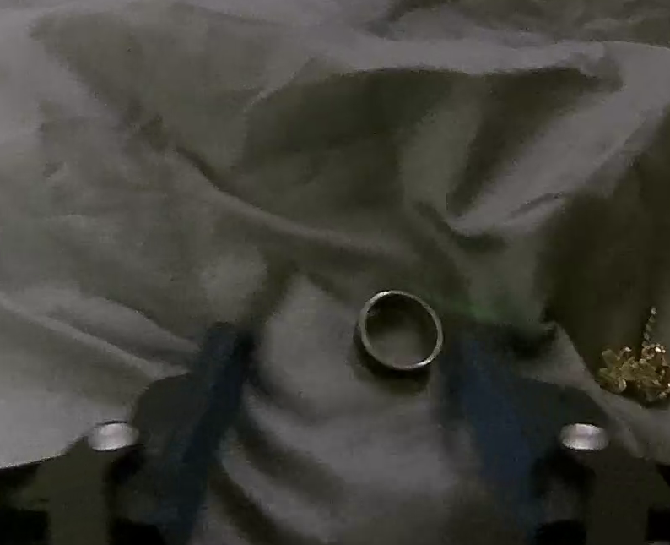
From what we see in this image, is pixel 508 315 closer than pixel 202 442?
No

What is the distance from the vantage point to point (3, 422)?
0.10 meters

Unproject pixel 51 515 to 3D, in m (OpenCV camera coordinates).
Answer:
(-0.041, 0.036, 0.062)

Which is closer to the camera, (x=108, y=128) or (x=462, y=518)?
(x=462, y=518)

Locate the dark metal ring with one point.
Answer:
(400, 330)

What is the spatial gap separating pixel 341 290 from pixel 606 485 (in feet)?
0.24

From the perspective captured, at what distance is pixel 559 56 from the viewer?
139 mm

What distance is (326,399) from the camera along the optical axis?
107 millimetres

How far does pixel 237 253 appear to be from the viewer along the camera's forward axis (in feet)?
0.40

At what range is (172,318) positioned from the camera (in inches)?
4.46

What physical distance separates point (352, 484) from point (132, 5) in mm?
141

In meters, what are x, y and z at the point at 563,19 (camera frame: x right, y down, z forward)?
(0.085, -0.093, 0.164)

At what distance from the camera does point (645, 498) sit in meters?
0.06

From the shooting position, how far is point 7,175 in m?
0.12

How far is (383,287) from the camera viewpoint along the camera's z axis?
123 mm

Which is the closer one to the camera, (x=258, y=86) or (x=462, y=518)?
(x=462, y=518)

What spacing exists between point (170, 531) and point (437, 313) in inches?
3.06

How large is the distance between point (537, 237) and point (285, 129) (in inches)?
2.68
